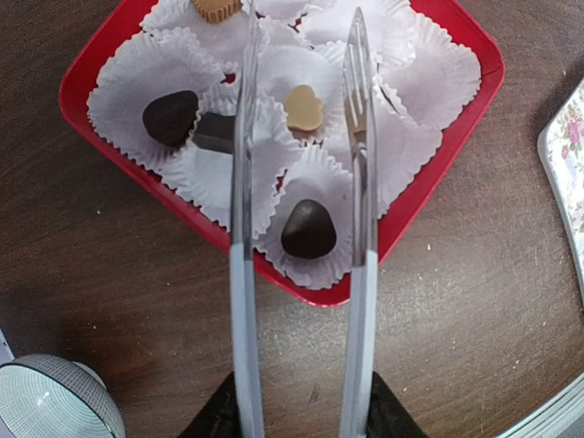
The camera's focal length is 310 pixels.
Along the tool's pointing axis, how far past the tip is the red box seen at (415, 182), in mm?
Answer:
About 95 mm
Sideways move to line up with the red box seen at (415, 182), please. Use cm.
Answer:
6.2 cm right
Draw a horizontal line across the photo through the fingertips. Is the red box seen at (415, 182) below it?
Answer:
No
